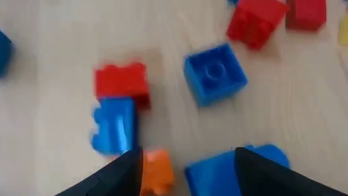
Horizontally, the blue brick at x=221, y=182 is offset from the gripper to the right.
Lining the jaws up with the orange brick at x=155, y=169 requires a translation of 17mm left and 8mm down.
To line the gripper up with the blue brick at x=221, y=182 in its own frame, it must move 14mm down.
